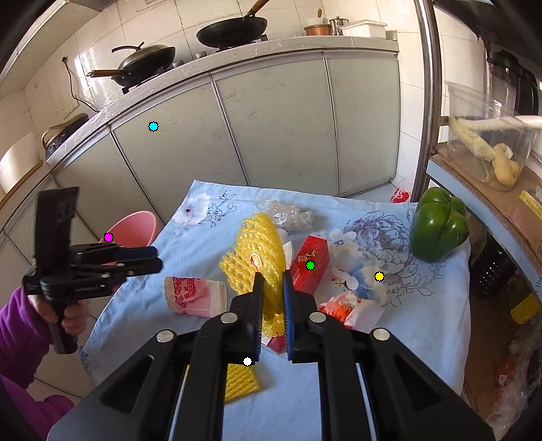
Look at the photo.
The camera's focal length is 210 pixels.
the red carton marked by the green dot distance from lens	22 cm
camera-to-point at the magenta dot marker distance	42 cm
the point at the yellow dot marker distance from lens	22 cm
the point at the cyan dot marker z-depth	56 cm
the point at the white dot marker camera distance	6 cm
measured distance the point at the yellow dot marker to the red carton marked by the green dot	9 cm
